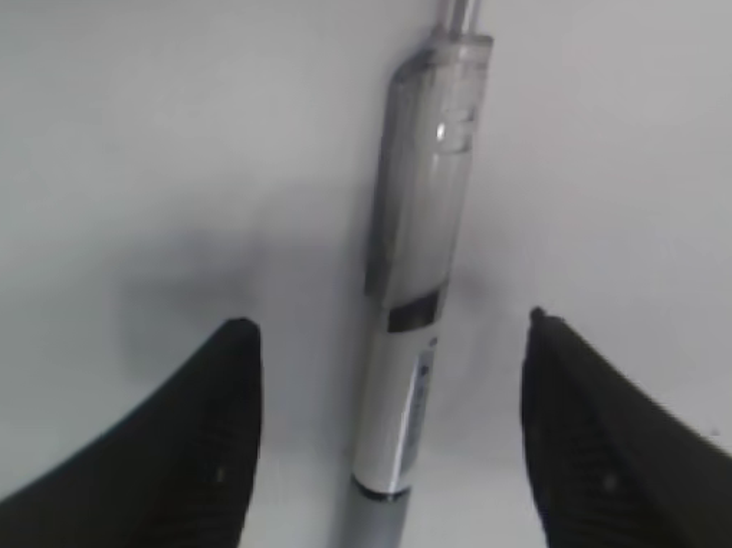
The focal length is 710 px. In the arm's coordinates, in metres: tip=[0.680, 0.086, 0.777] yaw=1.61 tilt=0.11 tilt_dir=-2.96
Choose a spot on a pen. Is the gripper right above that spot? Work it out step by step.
Pen: pixel (426, 250)
Spot straight below the gripper: (392, 362)
Gap right in the image ≈ 0.006 m
Gap up in the image ≈ 0.021 m
Image right, in the arm's axes = (cos(yaw), sin(yaw)) = (cos(1.61), sin(1.61)) = (-0.039, 0.999)
Image up, in the arm's axes = (-sin(yaw), cos(yaw)) = (-0.999, -0.039)
Move = gap right * image right + gap up * image up = 0.006 * (-0.039, 0.999) + 0.021 * (-0.999, -0.039) = (-0.021, 0.005) m
New position = tip + move = (0.680, 0.086) + (-0.021, 0.005) = (0.659, 0.091) m
Length of the move = sqrt((-0.021)^2 + 0.005^2) = 0.022 m
Lined up (within 0.02 m)? 0.022 >= 0.02, so no
